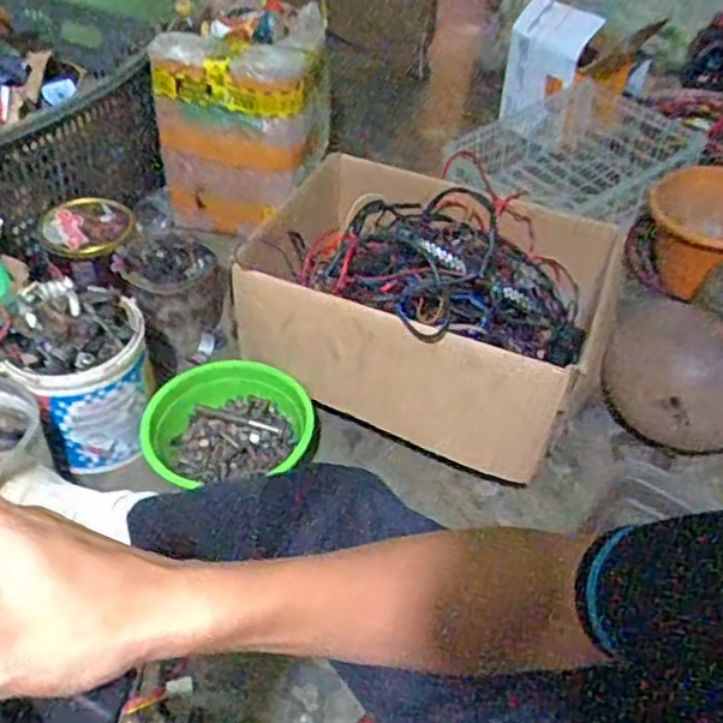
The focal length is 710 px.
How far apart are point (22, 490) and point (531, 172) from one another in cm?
113.1

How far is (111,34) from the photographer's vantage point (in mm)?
1215

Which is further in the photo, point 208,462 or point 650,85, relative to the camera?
point 650,85

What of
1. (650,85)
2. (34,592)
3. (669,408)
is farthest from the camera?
(650,85)

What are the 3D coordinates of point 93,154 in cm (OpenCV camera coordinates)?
(-48.0, -37.1, 127.7)

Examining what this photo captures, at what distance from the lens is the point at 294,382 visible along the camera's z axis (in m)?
1.006

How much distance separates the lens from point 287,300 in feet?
3.030

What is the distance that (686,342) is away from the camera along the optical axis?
1.041 metres

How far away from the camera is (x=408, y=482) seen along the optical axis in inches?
39.04

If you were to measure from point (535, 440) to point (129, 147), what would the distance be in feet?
2.931

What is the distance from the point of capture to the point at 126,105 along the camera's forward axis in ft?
4.094

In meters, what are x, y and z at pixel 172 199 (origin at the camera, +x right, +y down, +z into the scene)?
(-0.362, -0.309, 1.366)

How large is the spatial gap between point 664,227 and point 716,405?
12.59 inches

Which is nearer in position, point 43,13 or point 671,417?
point 671,417

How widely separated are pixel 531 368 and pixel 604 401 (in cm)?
25.2

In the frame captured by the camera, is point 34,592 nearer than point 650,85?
Yes

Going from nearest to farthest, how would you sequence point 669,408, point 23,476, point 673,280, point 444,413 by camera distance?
point 23,476 < point 444,413 < point 669,408 < point 673,280

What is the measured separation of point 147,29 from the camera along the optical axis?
121.1 centimetres

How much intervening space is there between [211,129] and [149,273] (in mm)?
325

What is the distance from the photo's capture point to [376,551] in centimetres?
38.0

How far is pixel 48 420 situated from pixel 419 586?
2.260 feet

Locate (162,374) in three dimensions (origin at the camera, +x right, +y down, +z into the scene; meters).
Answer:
(-0.323, 0.020, 1.158)

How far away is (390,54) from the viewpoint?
6.009 ft
